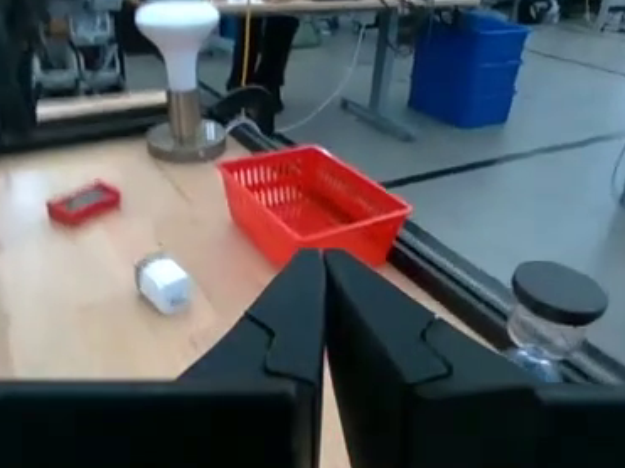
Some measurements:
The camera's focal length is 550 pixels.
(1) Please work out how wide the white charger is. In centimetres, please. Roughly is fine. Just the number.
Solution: 3
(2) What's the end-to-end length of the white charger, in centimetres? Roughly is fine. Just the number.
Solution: 5
